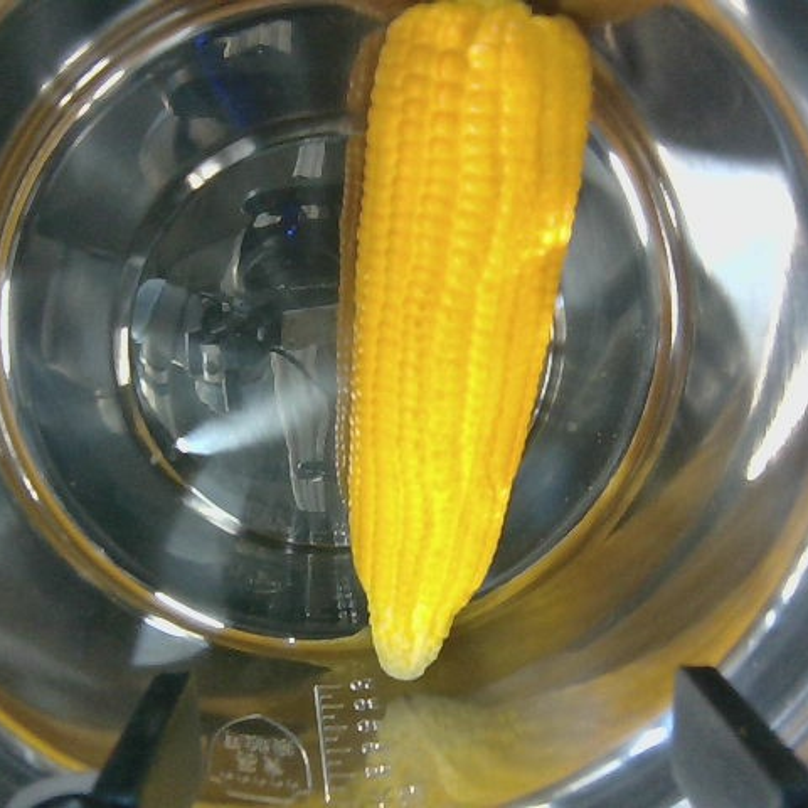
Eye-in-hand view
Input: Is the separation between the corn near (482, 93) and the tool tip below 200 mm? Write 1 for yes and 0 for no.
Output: 1
